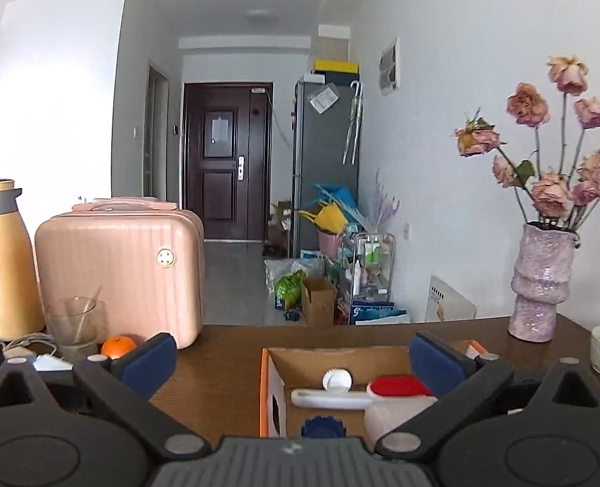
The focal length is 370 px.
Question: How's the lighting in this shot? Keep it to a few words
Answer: Bright up front, dimmer down the hallway

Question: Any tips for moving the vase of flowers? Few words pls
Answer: Grip the vase body gently, keep it upright

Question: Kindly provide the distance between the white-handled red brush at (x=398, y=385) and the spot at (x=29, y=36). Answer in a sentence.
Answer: The distance from the white-handled red brush at (x=398, y=385) to the spot at (x=29, y=36) is 3549 mm.

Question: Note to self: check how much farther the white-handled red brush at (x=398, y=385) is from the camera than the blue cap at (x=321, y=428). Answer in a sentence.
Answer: The white-handled red brush at (x=398, y=385) is more remote from the camera than the blue cap at (x=321, y=428) by 73 mm.

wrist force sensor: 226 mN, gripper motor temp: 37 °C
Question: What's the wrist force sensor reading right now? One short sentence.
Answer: The wrist force sensor reads 226 mN.

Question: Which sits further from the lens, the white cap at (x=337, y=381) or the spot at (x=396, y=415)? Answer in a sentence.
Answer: Checking the spot at (x=396, y=415) against the white cap at (x=337, y=381), the farther from the camera turns out to be the white cap.

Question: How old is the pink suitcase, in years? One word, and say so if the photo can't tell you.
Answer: Unknown

